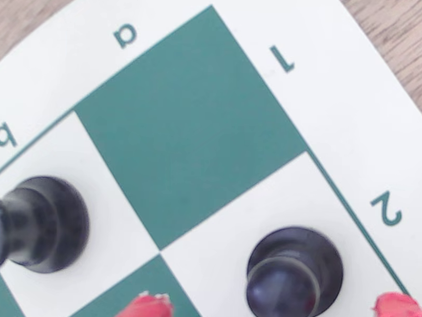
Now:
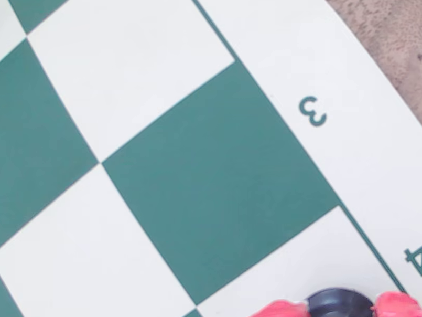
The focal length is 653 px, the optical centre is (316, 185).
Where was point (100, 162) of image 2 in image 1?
out of view
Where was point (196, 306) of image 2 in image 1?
out of view
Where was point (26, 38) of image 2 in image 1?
[160, 255]
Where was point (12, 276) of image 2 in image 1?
out of view
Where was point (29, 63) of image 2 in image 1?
[167, 286]
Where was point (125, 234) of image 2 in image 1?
out of view
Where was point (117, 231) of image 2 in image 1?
out of view
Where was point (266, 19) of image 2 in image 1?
out of view
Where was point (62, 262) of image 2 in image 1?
out of view
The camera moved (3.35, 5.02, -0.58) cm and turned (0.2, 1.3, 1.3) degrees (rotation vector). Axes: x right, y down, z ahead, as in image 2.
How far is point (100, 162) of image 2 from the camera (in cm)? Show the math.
Match in image 1: out of view, so can't triangulate
Depth ≈ 13.3 cm
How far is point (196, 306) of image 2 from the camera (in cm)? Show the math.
Match in image 1: out of view, so can't triangulate
Depth ≈ 13.2 cm
